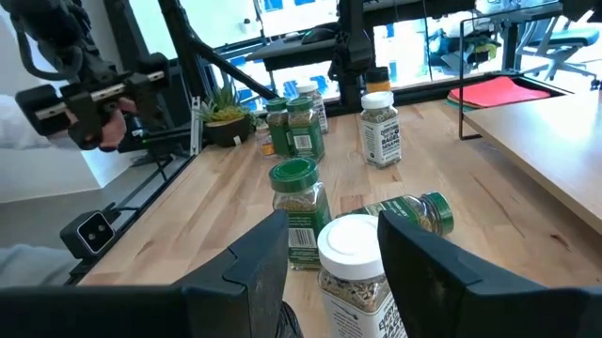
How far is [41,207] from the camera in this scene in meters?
2.50

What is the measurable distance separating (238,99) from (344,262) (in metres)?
0.62

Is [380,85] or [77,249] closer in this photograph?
[77,249]

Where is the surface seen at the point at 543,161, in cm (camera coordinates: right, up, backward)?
(25.1, 1.1, -32.1)

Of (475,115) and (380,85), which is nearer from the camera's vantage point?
(475,115)

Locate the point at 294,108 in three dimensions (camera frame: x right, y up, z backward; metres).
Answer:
(-0.019, 0.100, -0.488)

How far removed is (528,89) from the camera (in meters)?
0.59

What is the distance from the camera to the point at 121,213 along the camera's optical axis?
0.50 m

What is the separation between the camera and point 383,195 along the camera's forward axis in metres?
0.40

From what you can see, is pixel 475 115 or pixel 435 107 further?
pixel 435 107

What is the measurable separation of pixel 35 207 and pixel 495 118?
331.7cm

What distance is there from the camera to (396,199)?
0.31 meters

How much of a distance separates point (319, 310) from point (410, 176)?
0.788 feet

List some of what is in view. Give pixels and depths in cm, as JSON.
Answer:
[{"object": "white-lidded jar", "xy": [353, 258], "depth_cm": 16.4}]

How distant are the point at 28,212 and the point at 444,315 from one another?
131.86 inches

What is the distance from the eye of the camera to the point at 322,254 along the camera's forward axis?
0.17 m

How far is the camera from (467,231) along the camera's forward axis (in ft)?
1.03

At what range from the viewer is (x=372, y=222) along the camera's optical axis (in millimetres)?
186
